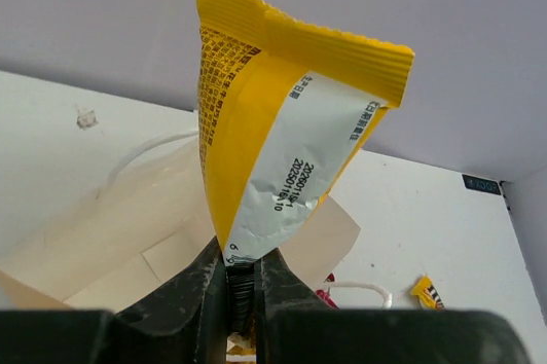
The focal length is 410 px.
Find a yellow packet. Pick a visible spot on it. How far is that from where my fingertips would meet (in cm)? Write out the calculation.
Where the fingertips would meet: at (245, 245), depth ≈ 14.9 cm
Yellow packet: at (295, 93), depth ≈ 10.0 cm
Ahead = object depth − fingertip depth = 10.0 − 14.9 = -4.9 cm
Right of the fingertips ≈ 1.4 cm
Down from the fingertips ≈ -4.3 cm
Straight-line distance = √(ahead² + right² + down²) = √((-4.9)² + 1.4² + (-4.3)²) = 6.7 cm
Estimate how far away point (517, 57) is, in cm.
55.0
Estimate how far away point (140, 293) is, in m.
0.469
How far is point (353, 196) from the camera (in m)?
0.681
